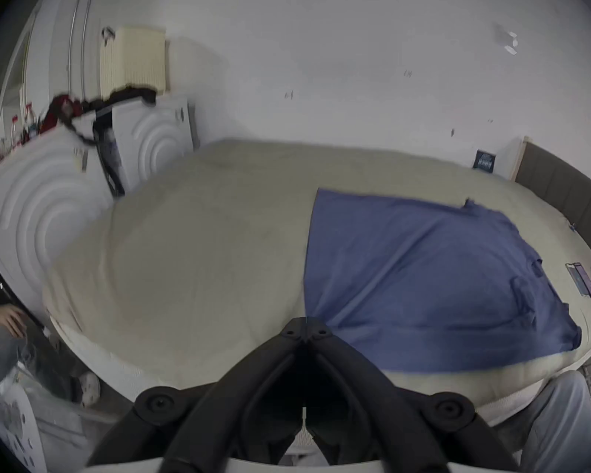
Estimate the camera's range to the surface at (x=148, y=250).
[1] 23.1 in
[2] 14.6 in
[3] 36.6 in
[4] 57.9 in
[2] 14.6 in
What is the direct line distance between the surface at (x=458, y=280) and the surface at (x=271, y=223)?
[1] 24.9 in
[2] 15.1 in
[2] 15.1 in
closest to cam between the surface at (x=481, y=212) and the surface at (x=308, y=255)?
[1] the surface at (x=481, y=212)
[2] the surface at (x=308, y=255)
[2] the surface at (x=308, y=255)
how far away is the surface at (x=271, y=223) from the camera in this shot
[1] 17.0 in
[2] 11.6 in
[1] 17.0 in
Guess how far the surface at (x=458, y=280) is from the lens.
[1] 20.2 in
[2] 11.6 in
[2] 11.6 in
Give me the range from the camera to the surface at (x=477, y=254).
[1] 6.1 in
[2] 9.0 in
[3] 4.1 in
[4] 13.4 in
[4] 13.4 in
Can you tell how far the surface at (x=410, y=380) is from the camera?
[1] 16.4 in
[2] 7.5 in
[2] 7.5 in
